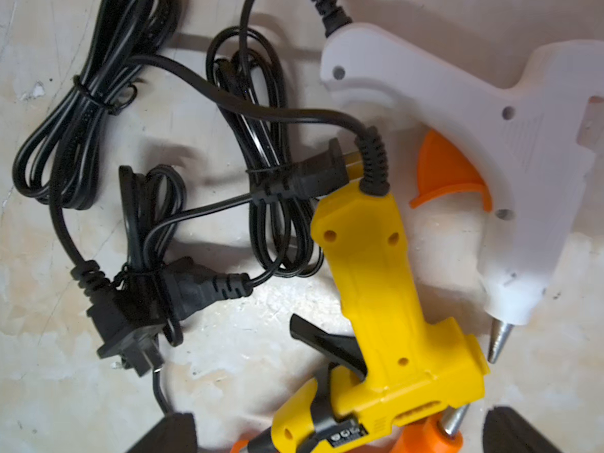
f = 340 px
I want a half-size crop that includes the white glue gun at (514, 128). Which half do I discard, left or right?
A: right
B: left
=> B
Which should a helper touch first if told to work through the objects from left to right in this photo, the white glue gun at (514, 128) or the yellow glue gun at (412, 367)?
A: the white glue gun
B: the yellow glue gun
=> B
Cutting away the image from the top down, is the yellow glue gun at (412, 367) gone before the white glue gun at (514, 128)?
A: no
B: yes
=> A
